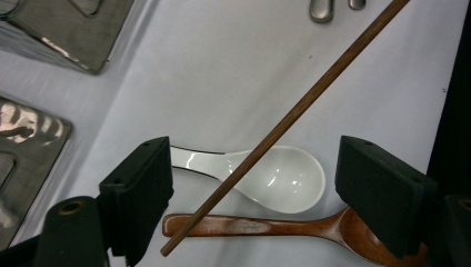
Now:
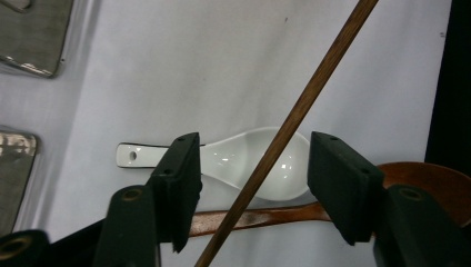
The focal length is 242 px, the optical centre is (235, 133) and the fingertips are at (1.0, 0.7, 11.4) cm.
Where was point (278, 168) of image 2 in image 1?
[288, 183]
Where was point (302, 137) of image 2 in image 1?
[313, 158]
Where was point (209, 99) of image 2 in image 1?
[233, 114]
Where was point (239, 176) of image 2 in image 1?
[253, 186]
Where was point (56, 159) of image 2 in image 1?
[84, 147]
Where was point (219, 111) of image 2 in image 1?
[240, 126]
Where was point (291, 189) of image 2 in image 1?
[298, 203]
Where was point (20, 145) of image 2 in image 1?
[55, 128]
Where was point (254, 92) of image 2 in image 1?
[274, 114]
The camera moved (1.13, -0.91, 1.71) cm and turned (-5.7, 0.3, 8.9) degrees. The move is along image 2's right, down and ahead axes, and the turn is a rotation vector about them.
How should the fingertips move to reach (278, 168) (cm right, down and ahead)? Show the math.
Match in image 1: (288, 183)
Lens distortion: small
Corrected for the turn = (288, 183) rotated by (5.7, -0.3, -8.9) degrees = (291, 150)
Disparity in y = 150 − 168 = -18 px
Pixels from centre = 150 − 133 = 17 px
Depth = (focal length × move down − pixels from centre × move ahead) / disparity = (242 × (-0.91) − 17 × 1.71) / (-18) = (-220.22 − 29.07) / (-18) = -249.29 / (-18) = 13.8 cm
Right of the camera = (x − centre x) × depth / focal length = (278 − 235) × 13.8 / 242 = 2.5 cm
Down from the camera = (y − centre y) × depth / focal length = (168 − 133) × 13.8 / 242 = 2.0 cm
Offset = (right, down, depth) − fingertips = (2.5, 2.0, 13.8) − (1.0, 0.7, 11.4) = (1.5, 1.3, 2.4) cm
Would the fingertips close on that exact spot? no
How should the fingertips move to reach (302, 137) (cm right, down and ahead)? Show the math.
Match in image 1: (313, 158)
Lens distortion: small
Corrected for the turn = (313, 158) rotated by (5.7, -0.3, -8.9) degrees = (312, 122)
Disparity in y = 122 − 137 = -15 px
Pixels from centre = 122 − 133 = -11 px
Depth = (focal length × move down − pixels from centre × move ahead) / disparity = (242 × (-0.91) − (-11) × 1.71) / (-15) = (-220.22 − (-18.81)) / (-15) = -201.41 / (-15) = 13.4 cm
Right of the camera = (x − centre x) × depth / focal length = (302 − 235) × 13.4 / 242 = 3.7 cm
Down from the camera = (y − centre y) × depth / focal length = (137 − 133) × 13.4 / 242 = 0.2 cm
Offset = (right, down, depth) − fingertips = (3.7, 0.2, 13.4) − (1.0, 0.7, 11.4) = (2.7, -0.5, 2.0) cm
Would the fingertips close on that exact spot? no
